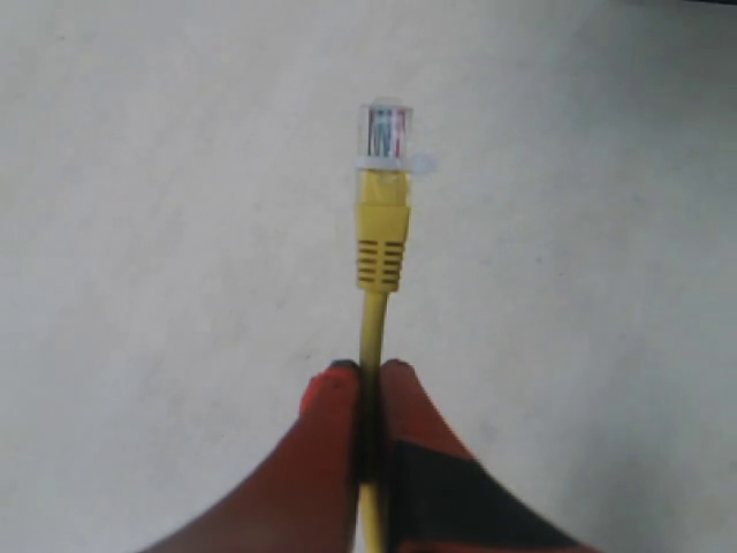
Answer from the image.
The camera is separated from point [656, 25] by 25.9 cm.
The distance from the camera to point [437, 444] is 8.4 cm.
A string stretched from point [578, 295] to point [656, 25] would measure 12.8 cm.
Point [449, 363] sits 25.0 cm from the camera.
